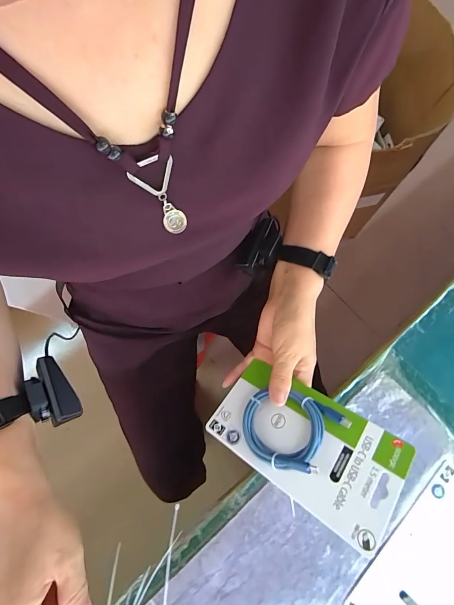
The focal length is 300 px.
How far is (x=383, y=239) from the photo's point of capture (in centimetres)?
162.2

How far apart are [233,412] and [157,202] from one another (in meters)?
0.23

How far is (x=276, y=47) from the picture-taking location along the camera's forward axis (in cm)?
17.2

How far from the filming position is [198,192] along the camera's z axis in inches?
9.04

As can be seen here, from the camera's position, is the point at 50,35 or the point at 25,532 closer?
the point at 50,35

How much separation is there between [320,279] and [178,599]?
34.7 centimetres

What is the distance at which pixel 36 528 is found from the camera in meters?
0.24

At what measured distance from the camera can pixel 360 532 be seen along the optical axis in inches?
9.80

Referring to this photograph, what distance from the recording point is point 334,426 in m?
0.30

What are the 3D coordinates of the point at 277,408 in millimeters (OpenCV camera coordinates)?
(55, 115, 324)

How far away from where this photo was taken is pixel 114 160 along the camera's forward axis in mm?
184

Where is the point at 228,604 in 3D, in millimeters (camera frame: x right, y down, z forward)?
(2, 291, 290)

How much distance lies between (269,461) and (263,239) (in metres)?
0.24

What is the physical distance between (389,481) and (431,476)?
0.09 metres

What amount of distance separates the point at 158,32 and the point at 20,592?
0.37 meters

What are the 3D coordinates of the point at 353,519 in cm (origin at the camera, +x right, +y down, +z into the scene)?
(10.7, 18.4, 25.5)

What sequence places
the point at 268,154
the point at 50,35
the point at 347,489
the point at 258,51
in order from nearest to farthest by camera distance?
the point at 50,35
the point at 258,51
the point at 268,154
the point at 347,489

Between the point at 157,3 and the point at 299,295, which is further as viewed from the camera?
the point at 299,295

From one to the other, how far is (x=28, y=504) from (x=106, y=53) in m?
0.32

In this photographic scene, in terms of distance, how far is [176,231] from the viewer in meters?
0.25

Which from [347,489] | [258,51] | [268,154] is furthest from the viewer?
[347,489]

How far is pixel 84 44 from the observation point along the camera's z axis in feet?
0.47

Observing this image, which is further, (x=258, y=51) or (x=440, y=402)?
(x=440, y=402)
